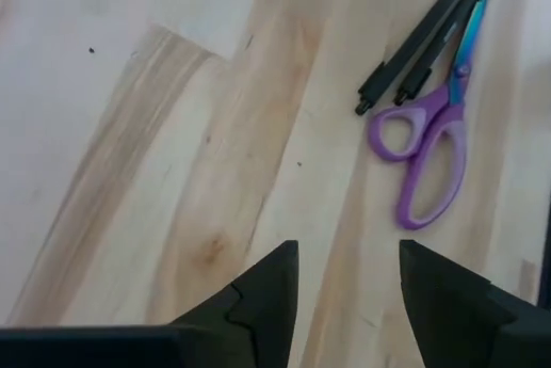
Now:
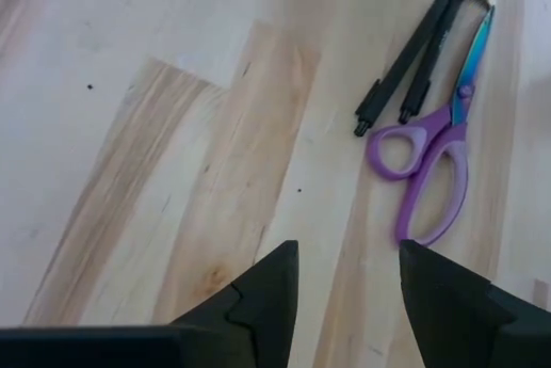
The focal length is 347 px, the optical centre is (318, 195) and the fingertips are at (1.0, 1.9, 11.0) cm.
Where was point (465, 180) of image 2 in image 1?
[462, 160]
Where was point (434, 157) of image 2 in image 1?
[432, 138]
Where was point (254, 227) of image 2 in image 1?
[253, 197]
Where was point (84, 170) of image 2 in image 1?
[85, 135]
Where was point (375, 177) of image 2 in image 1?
[375, 157]
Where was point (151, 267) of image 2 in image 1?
[152, 234]
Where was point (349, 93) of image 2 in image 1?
[352, 72]
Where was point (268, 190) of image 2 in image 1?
[268, 162]
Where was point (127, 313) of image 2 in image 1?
[128, 279]
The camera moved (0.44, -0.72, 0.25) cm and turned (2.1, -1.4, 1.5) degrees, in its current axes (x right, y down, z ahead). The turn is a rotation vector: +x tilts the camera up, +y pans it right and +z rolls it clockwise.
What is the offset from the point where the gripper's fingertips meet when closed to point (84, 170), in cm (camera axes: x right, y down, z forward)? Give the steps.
In image 1: (85, 135)
Lens distortion: small
With the camera's turn undone = (85, 135) rotated by (-2.1, 1.4, -1.5) degrees = (97, 155)
Parallax in y = 155 - 170 = -15 px
Pixels from centre = 155 - 195 = -40 px
Depth = (focal length · move down - pixels from centre · move ahead) / parallax = (347 · (-0.72) - (-40) · 0.25) / (-15) = (-249.84 - (-10)) / (-15) = -239.84 / (-15) = 16.0 cm
Right of the camera = (x - centre x) · depth / focal length = (84 - 318) · 16.0 / 347 = -10.8 cm
Down from the camera = (y - centre y) · depth / focal length = (170 - 195) · 16.0 / 347 = -1.2 cm
From the fingertips = (right, down, depth) - fingertips = (-10.8, -1.2, 16.0) - (1.0, 1.9, 11.0) = (-11.8, -3.1, 5.0) cm
Between the fingers? no
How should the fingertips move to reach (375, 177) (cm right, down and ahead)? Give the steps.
In image 1: (375, 157)
Lens distortion: small
With the camera's turn undone = (375, 157) rotated by (-2.1, 1.4, -1.5) degrees = (383, 168)
Parallax in y = 168 - 177 = -9 px, too small to triangulate
Depth by eye ≈ 21.5 cm
Right of the camera = (x - centre x) · depth / focal length = (375 - 318) · 21.5 / 347 = 3.5 cm
Down from the camera = (y - centre y) · depth / focal length = (177 - 195) · 21.5 / 347 = -1.1 cm
From the fingertips = (right, down, depth) - fingertips = (3.5, -1.1, 21.5) - (1.0, 1.9, 11.0) = (2.5, -3.0, 10.5) cm
Between the fingers? no
